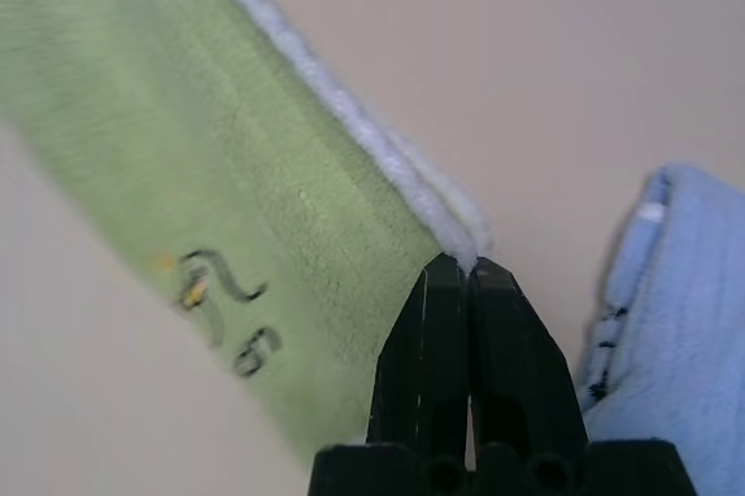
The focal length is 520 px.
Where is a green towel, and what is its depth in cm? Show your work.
Location: (146, 88)
Opposite edges: (107, 239), (297, 77)
Size in the image = √((297 - 107)² + (239 - 77)²) = 250 px
Real size ≈ 8.5 cm
Depth = focal length · real size / size in the image = 520 · 8.5 / 250 = 17.7 cm
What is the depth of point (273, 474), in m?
0.19
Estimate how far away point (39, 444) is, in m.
0.17
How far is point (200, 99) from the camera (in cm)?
17.5
